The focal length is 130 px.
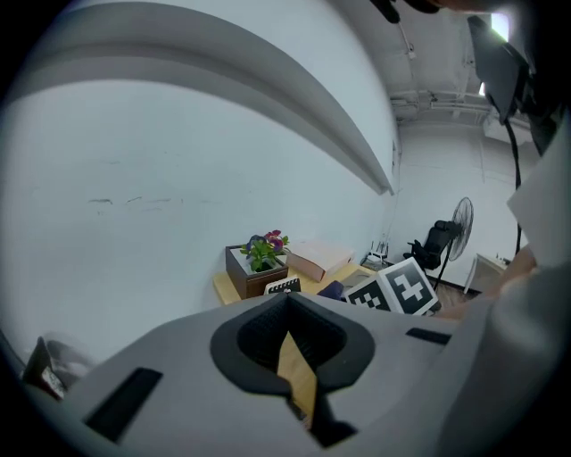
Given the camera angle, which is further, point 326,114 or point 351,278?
point 326,114

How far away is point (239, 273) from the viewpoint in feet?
1.080

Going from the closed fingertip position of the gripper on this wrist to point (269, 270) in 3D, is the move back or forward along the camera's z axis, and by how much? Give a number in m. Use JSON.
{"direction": "forward", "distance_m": 0.222}

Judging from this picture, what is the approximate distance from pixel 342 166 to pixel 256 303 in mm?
988

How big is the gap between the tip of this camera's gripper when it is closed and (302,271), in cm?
42.4

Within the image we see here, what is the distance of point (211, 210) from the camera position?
38.6 cm

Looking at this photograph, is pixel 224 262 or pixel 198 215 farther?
pixel 224 262

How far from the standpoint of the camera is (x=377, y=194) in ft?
5.526

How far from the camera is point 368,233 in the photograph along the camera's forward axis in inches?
67.33

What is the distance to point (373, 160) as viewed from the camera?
0.954 m

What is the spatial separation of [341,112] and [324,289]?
0.737 meters

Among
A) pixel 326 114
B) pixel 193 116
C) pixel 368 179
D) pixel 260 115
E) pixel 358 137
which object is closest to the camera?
pixel 193 116

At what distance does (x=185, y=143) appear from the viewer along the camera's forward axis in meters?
0.287

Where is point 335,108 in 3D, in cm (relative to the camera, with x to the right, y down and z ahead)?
(22.8, -54.8, 47.0)

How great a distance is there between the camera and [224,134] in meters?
0.350

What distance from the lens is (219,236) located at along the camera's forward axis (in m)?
0.418

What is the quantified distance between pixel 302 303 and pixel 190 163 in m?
0.433

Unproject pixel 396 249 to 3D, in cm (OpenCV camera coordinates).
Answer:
(224.4, 42.3, 226.6)

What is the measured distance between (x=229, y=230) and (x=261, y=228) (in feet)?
0.428

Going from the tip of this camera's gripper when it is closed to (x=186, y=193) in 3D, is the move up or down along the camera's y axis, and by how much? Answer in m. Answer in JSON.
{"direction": "up", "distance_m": 0.155}

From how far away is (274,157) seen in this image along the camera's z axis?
491 mm

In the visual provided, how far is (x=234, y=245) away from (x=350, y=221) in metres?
1.010

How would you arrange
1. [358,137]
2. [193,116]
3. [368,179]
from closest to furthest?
[193,116], [358,137], [368,179]

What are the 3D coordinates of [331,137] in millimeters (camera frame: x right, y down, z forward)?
(275, -550, 701)

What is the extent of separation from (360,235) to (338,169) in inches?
37.05

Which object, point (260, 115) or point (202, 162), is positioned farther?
point (260, 115)

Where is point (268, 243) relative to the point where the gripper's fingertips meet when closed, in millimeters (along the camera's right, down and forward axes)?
(-58, -12, 264)
